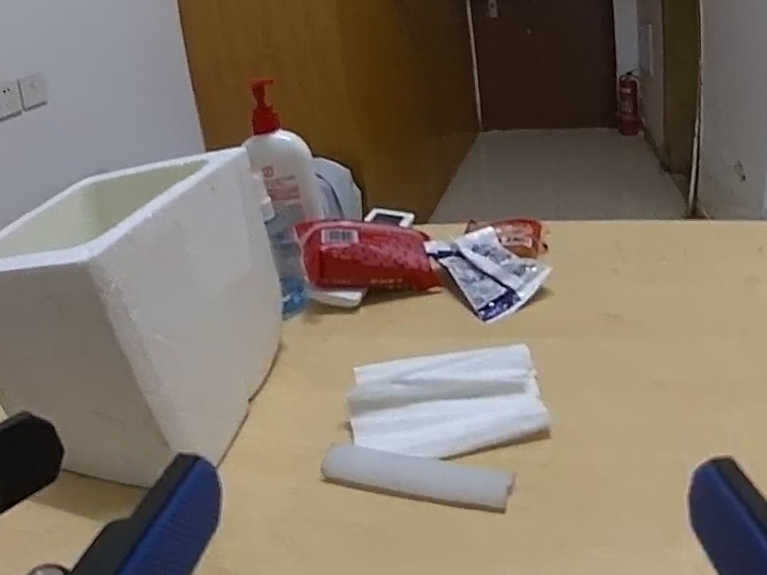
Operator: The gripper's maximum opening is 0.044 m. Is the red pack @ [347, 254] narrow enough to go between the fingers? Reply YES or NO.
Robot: NO
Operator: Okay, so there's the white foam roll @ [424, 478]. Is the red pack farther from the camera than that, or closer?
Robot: farther
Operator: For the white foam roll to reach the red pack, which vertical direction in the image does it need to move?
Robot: up
